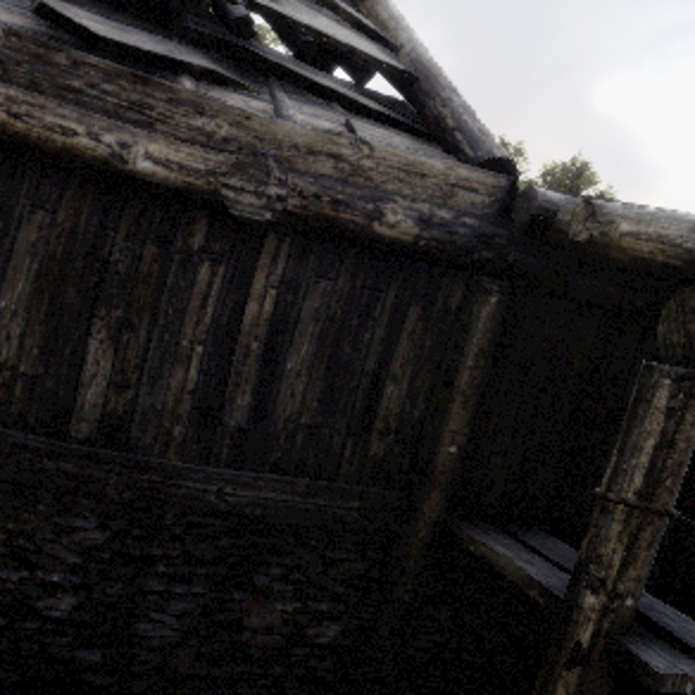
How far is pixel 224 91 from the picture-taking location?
670 centimetres

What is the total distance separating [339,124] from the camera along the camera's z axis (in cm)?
717

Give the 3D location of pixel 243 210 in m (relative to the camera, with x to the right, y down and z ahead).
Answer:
(-0.85, -1.07, 6.21)

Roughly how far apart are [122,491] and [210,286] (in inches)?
71.7

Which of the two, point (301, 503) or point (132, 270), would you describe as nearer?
point (132, 270)

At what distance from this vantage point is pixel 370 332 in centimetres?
686

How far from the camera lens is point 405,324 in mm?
6992

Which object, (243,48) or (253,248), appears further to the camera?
(243,48)

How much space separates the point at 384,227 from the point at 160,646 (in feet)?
13.2

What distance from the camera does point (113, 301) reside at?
19.2 feet

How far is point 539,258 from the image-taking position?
24.0 ft

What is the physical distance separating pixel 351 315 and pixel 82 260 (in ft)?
7.62

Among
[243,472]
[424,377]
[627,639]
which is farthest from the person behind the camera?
[424,377]

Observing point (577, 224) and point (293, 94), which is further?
point (293, 94)

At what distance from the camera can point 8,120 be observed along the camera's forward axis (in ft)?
17.9

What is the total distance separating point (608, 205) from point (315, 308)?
7.51 ft

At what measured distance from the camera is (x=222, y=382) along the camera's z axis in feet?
20.7

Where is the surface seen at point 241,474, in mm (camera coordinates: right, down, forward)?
(-904, 1077, 6339)

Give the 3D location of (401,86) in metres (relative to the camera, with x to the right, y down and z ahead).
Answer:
(0.47, -2.74, 8.96)

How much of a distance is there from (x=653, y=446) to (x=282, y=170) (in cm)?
336

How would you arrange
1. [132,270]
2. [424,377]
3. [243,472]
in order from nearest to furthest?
1. [132,270]
2. [243,472]
3. [424,377]

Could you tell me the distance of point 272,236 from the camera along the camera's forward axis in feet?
21.1

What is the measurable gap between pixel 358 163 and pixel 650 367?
9.19 ft
